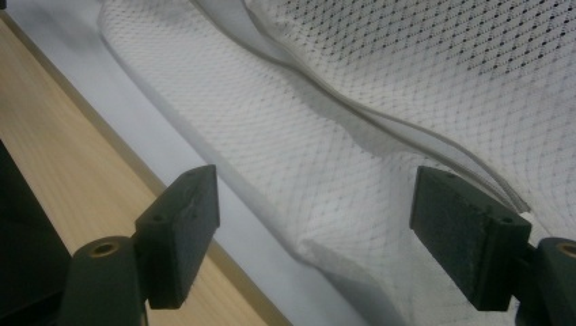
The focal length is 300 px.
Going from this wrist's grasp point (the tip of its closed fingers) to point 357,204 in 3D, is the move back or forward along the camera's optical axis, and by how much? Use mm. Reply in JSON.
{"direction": "forward", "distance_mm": 41}

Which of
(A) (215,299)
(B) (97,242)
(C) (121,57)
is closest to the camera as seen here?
(B) (97,242)

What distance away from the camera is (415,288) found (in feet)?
0.426

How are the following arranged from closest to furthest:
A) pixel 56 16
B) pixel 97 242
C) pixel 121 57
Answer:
pixel 97 242 → pixel 121 57 → pixel 56 16

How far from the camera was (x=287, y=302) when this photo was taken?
13.3cm

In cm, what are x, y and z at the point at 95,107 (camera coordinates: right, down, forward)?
(-13.6, -3.9, 20.8)

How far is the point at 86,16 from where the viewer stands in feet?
0.905

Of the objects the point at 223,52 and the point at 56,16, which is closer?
the point at 223,52

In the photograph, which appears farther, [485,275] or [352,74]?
[352,74]

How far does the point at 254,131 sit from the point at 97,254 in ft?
0.424

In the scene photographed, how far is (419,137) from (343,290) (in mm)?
93

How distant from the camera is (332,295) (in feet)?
0.434

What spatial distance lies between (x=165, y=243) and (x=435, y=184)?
76 millimetres

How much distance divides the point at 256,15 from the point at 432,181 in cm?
17.5

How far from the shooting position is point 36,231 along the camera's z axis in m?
0.180

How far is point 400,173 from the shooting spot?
160 mm

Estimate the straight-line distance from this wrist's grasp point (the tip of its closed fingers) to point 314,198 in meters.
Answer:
0.046

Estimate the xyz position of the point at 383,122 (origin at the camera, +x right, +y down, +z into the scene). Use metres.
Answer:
(0.056, -0.023, 0.172)

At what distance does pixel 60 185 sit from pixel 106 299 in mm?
175

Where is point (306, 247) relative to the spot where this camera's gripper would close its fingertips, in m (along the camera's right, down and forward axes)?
(0.000, 0.034, 0.030)

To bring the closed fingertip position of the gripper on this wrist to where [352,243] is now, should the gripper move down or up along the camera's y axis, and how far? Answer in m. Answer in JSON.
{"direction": "down", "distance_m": 0.032}

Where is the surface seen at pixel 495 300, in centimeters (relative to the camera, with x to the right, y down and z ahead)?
(4.8, 3.2, 6.8)

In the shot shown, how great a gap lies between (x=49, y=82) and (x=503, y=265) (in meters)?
0.312

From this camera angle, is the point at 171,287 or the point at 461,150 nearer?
the point at 171,287

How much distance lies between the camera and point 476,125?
0.163 metres

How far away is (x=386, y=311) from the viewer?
12.7cm

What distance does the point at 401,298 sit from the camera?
0.127 m
